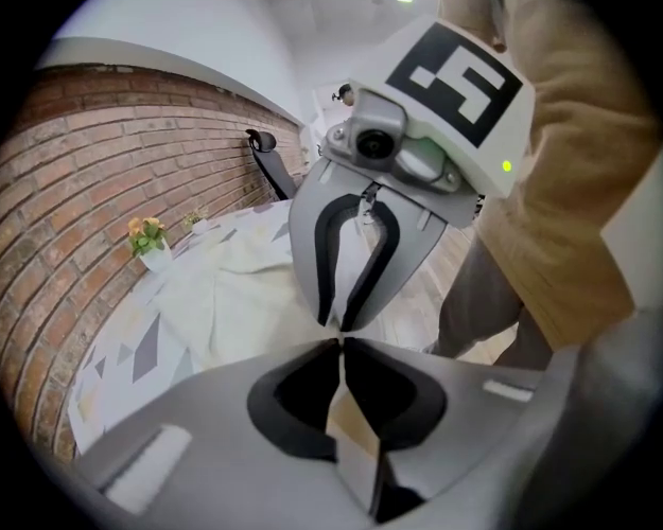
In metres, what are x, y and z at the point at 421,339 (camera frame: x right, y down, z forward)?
(0.488, 0.410, 0.752)

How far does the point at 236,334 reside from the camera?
0.486ft

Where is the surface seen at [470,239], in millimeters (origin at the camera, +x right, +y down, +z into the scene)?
(1414, -260, 1296)

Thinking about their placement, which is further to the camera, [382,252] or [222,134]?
[222,134]

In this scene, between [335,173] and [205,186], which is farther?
[205,186]

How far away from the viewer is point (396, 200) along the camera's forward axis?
101 millimetres

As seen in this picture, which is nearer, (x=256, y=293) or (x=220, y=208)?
(x=256, y=293)

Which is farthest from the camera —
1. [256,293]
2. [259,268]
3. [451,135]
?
[259,268]

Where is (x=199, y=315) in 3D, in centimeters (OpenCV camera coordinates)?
(-17.8, 6.9, 17.5)

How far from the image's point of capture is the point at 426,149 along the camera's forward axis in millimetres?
78

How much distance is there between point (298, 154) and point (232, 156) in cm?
161.1

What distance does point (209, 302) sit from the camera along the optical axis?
0.192 meters

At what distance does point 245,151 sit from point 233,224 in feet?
2.538

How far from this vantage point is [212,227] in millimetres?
480

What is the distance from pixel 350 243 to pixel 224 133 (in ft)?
3.277

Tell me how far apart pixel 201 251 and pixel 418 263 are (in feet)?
1.505

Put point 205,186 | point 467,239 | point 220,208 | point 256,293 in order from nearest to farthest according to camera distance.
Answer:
1. point 256,293
2. point 205,186
3. point 220,208
4. point 467,239

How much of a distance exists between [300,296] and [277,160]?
1.234 meters

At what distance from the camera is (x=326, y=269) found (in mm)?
116

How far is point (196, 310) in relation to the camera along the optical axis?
0.604ft

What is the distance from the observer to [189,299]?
20.3 centimetres

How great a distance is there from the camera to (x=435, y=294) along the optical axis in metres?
0.946

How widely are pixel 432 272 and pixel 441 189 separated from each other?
1.225 m
